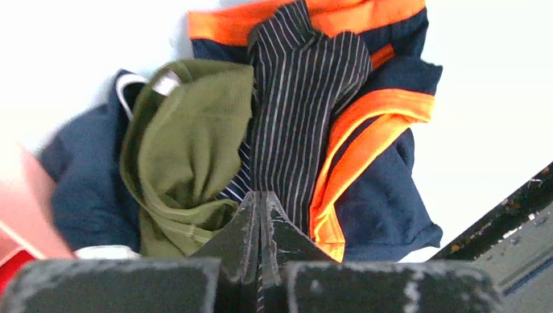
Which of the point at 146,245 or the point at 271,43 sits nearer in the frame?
the point at 271,43

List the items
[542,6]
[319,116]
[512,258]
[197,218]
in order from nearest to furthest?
[319,116] → [197,218] → [542,6] → [512,258]

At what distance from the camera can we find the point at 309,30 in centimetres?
22.6

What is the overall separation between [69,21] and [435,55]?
27.9cm

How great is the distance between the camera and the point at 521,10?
272 millimetres

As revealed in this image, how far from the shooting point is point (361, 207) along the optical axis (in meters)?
0.22

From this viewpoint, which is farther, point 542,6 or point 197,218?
point 542,6

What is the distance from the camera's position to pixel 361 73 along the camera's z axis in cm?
21.9

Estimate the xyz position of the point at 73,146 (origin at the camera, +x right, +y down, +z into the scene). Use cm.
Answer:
(-14.4, -0.7, 24.0)

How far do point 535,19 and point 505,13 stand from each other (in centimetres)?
2.6

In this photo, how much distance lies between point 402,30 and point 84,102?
0.25 metres

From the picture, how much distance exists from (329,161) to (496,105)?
178 millimetres

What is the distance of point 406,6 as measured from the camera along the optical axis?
10.10 inches

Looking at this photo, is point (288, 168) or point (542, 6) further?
point (542, 6)

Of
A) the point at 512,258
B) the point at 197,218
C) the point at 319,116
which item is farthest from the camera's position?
the point at 512,258

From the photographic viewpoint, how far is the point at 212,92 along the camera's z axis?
0.734 ft

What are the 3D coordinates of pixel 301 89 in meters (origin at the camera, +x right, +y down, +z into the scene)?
(0.015, -0.042, 0.220)

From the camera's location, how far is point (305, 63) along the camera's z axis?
0.718ft

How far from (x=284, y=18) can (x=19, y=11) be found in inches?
7.47

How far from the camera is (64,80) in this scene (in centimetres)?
25.7

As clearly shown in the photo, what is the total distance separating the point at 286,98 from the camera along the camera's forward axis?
8.76 inches

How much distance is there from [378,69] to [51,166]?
0.830 ft

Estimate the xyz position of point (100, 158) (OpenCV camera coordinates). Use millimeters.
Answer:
(-127, 2, 244)
